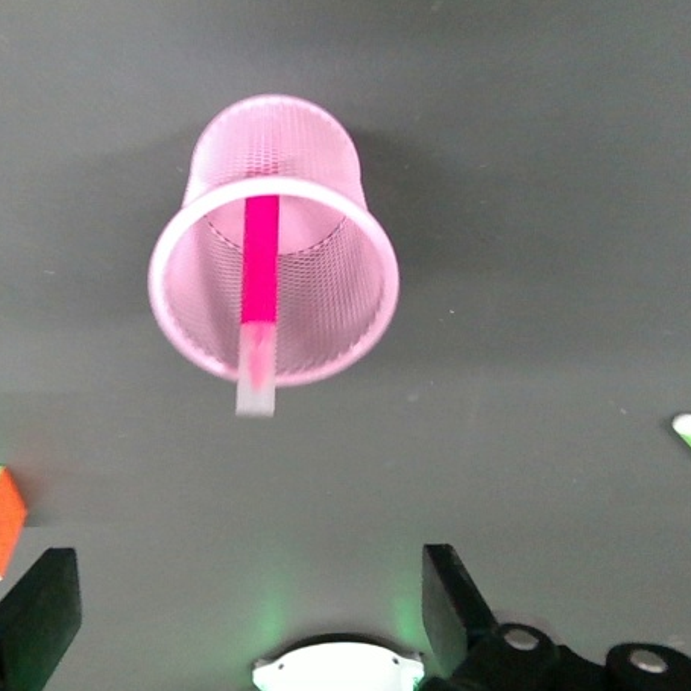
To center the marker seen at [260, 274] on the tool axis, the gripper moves 0.001 m left and 0.090 m up.
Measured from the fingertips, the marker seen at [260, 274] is 0.114 m away.
